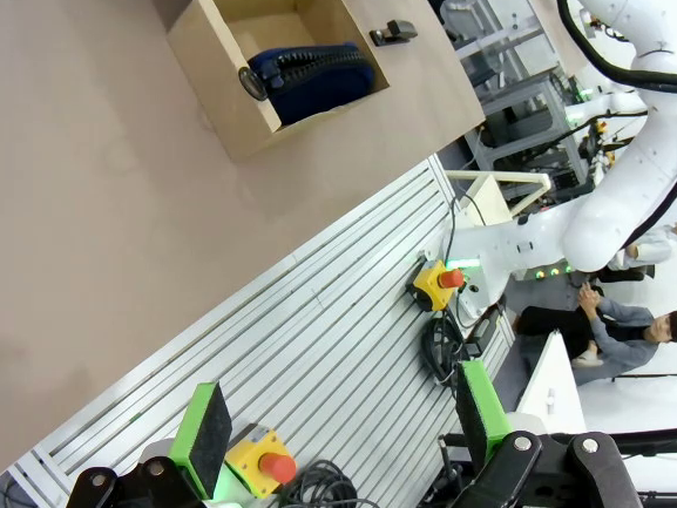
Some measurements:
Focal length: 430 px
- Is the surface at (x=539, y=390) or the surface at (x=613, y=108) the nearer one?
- The surface at (x=539, y=390)
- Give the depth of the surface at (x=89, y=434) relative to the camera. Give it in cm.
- Roughly 43.7 centimetres
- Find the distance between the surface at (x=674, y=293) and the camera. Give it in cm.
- Roughly 240.4 centimetres
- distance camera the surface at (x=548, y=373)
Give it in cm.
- Roughly 107.5 centimetres
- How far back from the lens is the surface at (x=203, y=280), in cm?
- Roughly 43.3 centimetres
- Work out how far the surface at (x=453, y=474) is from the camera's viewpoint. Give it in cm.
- Roughly 85.2 centimetres
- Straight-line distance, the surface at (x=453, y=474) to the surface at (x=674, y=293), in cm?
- Roughly 267.7 centimetres
